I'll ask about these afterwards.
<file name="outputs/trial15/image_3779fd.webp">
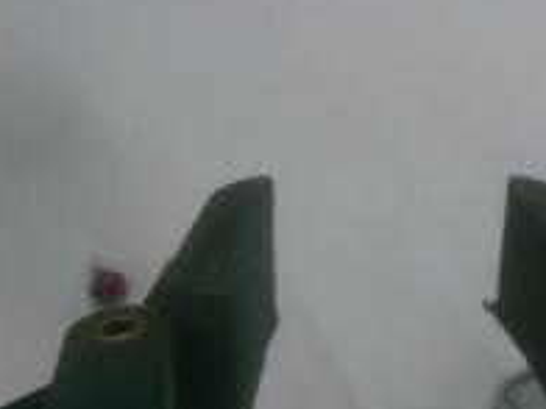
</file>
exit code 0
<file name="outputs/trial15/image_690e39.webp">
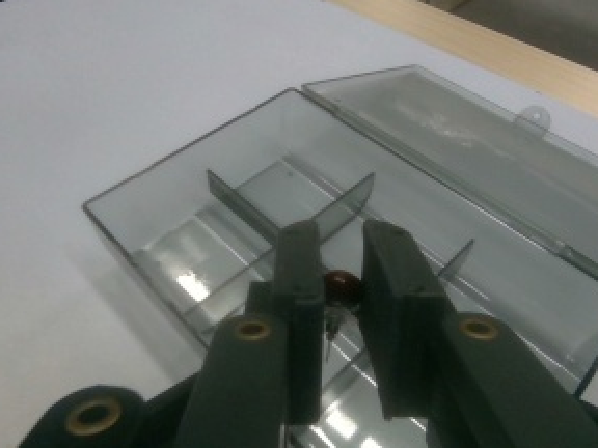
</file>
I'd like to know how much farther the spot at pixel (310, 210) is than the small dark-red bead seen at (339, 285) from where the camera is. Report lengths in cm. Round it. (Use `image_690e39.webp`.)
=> ~15 cm
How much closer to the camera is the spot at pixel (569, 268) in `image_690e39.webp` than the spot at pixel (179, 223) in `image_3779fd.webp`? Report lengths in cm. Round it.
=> 4 cm
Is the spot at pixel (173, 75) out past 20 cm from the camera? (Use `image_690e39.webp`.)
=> yes
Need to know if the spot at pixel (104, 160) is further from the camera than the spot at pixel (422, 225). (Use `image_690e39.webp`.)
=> yes
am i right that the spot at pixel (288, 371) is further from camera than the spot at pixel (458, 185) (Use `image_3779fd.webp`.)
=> no
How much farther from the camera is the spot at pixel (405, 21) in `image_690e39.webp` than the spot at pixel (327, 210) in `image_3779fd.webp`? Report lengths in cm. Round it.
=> 20 cm
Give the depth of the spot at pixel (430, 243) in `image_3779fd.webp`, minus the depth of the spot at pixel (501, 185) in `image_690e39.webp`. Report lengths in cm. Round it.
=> -6 cm
